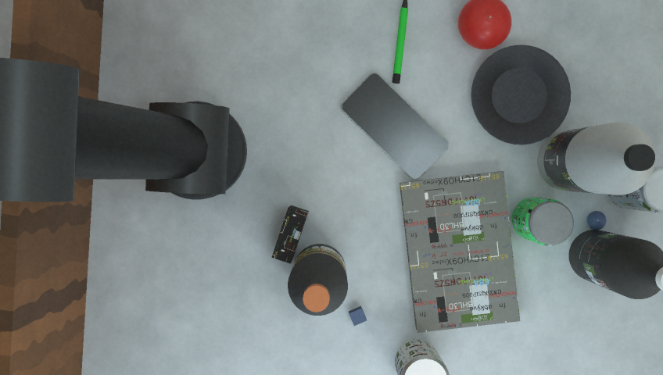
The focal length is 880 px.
The estimated depth of the bottle @ (597, 159) from the camera is 1.04 metres.
From the lens, the ball @ (596, 220) is about 1.26 metres away.
The camera's distance to the spot at (49, 47) comes out to 1.06 metres.
The z-distance from the camera to the spot at (482, 253) is 1.27 metres.
Going straight from the book @ (460, 251) to the bottle @ (597, 159) covers 0.29 metres.
The spot at (482, 253) and the spot at (539, 203) sit about 0.13 metres from each other.
